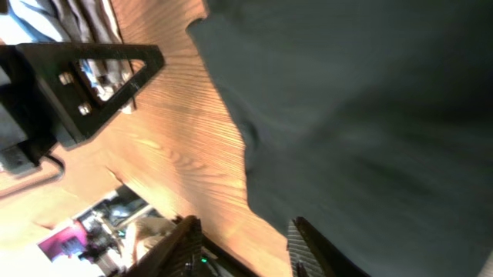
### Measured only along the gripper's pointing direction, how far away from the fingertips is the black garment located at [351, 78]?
9.6 cm

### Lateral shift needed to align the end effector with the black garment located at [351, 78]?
Right by 7.1 cm

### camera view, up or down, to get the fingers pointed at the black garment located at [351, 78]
Up

